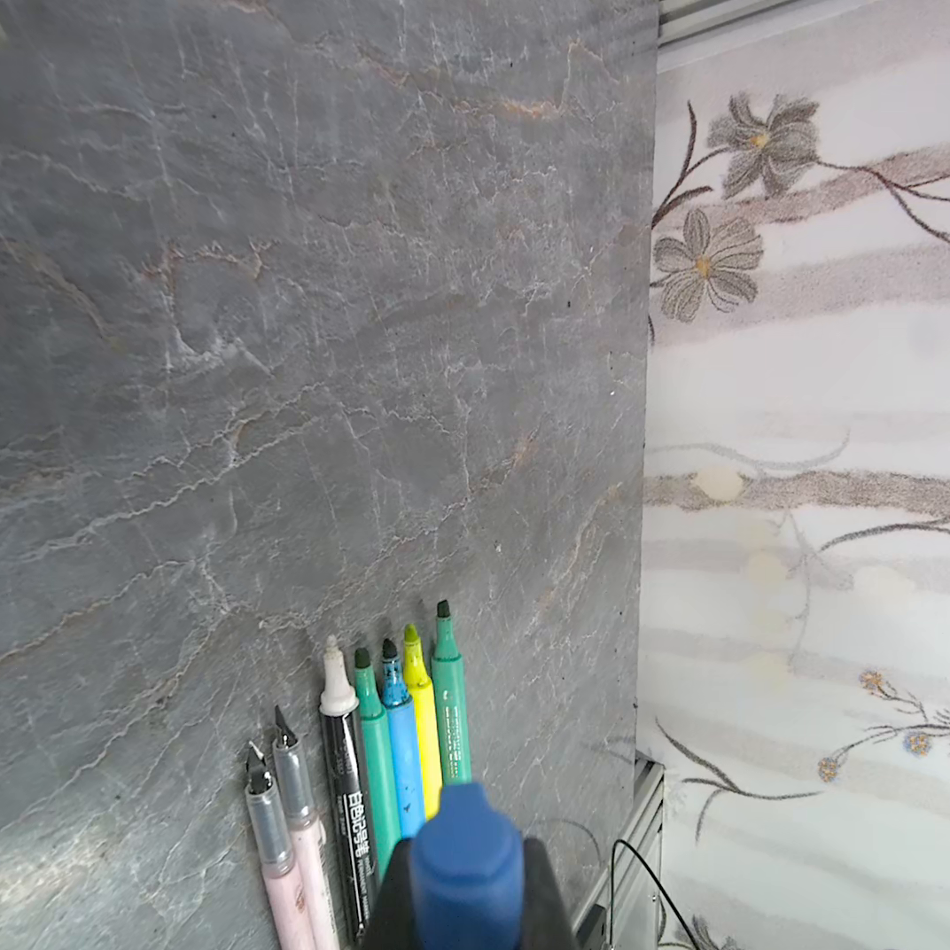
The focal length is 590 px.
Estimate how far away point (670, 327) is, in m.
0.621
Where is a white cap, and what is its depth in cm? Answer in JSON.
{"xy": [338, 689], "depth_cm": 22.0}
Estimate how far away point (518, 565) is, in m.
0.358
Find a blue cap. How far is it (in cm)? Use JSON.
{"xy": [467, 851], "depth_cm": 6.1}
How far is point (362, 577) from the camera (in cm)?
24.3
